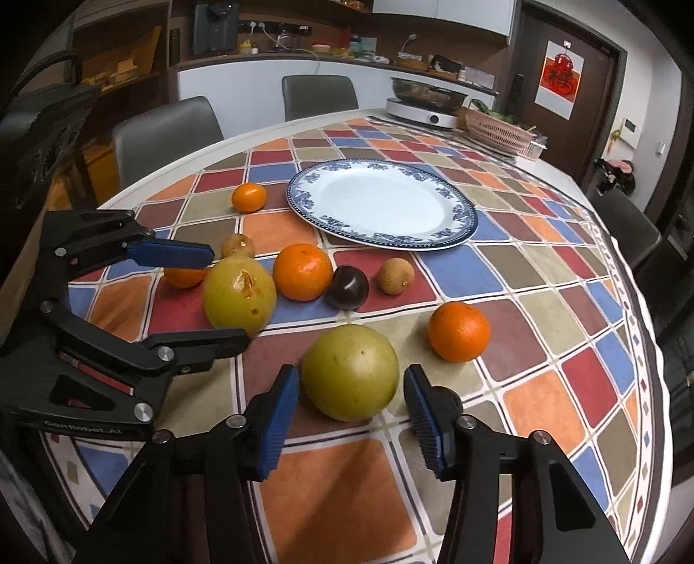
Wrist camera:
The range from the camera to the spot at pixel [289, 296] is 17 cm.
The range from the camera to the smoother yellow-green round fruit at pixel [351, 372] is 11 cm.
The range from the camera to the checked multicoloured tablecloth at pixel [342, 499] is 10 cm.
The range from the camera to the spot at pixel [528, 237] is 29 cm.
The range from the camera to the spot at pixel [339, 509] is 10 cm.
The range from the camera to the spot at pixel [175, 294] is 18 cm.
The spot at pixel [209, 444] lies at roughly 6 cm from the camera.
